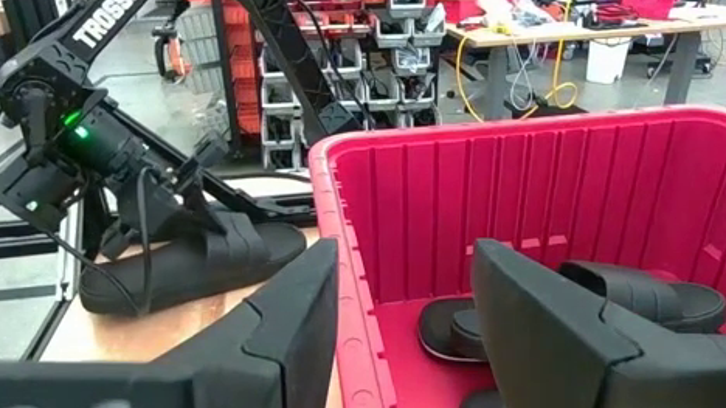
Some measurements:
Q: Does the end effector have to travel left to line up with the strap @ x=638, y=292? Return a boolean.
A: false
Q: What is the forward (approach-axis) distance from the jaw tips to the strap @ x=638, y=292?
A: About 25.9 centimeters.
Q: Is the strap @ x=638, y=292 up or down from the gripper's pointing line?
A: Down.
